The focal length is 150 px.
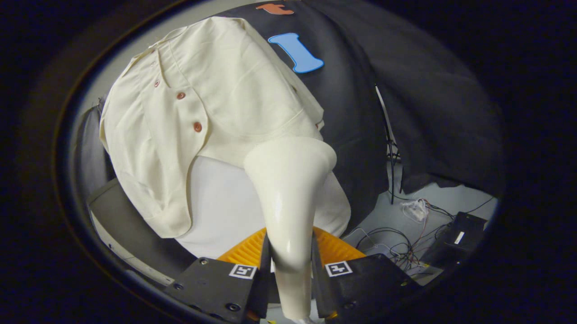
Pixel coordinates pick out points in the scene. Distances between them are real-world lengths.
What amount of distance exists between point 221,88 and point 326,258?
0.29m

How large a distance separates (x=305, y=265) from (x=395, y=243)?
43.06 inches

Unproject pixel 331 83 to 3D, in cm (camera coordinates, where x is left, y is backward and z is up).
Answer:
(-16.6, -51.3, 40.7)

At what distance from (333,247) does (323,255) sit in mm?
15

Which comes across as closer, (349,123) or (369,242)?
(349,123)

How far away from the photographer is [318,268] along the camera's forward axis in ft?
0.22

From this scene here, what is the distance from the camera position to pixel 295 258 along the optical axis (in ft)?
0.32

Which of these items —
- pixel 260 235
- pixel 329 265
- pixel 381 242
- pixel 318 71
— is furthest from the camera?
pixel 381 242

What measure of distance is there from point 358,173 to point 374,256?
0.70m

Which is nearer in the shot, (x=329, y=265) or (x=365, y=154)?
(x=329, y=265)

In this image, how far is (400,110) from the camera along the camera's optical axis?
19.86 inches

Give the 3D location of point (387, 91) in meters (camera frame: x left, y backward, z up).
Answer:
(-0.440, -0.481, 0.406)

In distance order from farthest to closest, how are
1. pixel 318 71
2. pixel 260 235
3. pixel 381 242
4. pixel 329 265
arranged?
pixel 381 242 > pixel 318 71 > pixel 260 235 > pixel 329 265

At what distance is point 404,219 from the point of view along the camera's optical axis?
78.0 centimetres

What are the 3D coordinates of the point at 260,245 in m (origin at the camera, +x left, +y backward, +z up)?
(0.025, -0.104, -0.073)

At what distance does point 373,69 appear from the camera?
1.483 ft

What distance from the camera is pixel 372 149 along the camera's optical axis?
26.25 inches

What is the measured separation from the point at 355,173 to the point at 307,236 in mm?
653

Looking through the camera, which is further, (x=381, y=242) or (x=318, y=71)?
(x=381, y=242)

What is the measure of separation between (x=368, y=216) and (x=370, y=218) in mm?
19

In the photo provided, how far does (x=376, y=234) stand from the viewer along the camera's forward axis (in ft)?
2.70

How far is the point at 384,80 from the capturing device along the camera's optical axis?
0.46m

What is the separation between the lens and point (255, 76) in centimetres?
20.4
